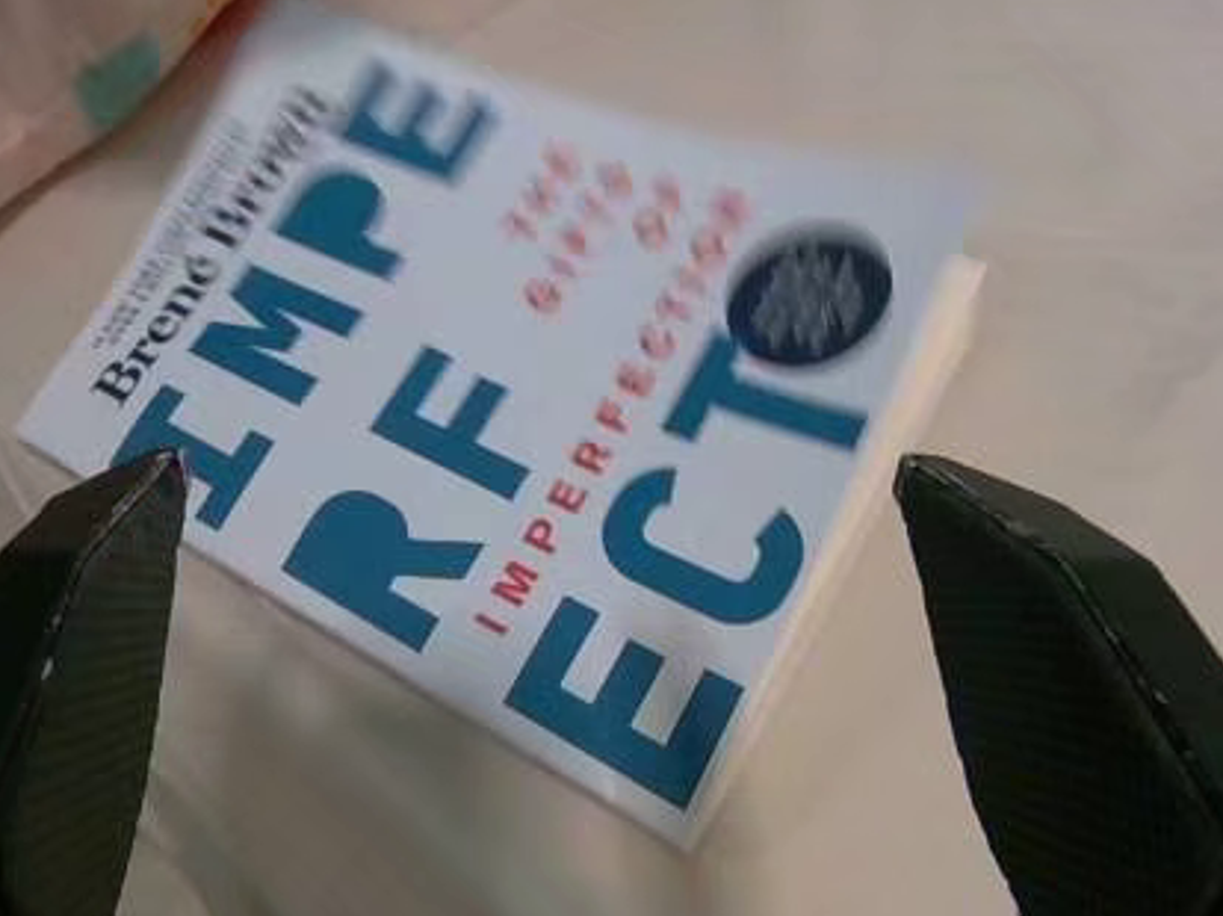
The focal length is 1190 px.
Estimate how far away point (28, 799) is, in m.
0.071
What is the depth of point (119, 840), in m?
0.087
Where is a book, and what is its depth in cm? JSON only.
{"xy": [539, 385], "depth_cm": 26.5}
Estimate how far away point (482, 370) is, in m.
0.273
